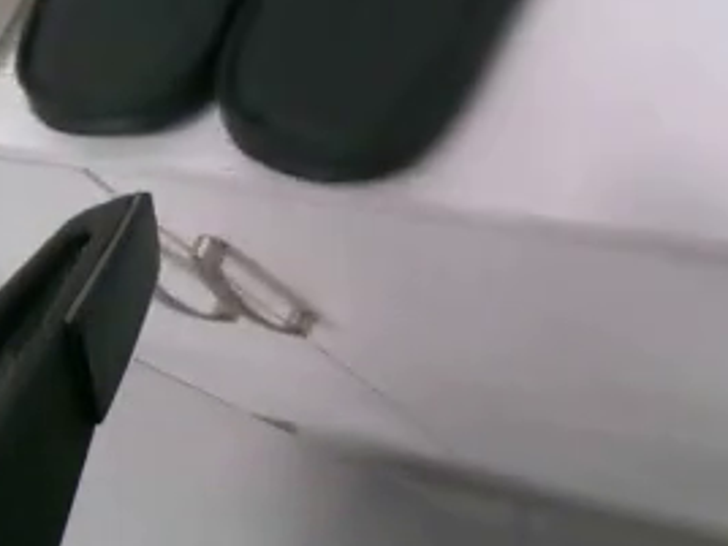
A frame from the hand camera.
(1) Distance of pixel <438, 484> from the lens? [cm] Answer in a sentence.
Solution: From the viewpoint of this photo, pixel <438, 484> is 95.0 cm away.
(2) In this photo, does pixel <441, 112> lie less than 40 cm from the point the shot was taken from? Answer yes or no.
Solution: Yes.
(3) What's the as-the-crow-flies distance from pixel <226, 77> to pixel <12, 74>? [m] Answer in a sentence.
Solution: A straight line from pixel <226, 77> to pixel <12, 74> would be 0.110 m long.
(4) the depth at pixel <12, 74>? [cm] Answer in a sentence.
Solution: Along the camera's viewing axis, pixel <12, 74> is 39.9 cm out.
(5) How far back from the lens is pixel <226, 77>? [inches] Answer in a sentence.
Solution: In this image, the depth of pixel <226, 77> is roughly 13.9 in.
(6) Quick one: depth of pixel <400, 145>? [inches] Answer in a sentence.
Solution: The distance from the camera to pixel <400, 145> is 12.8 in.
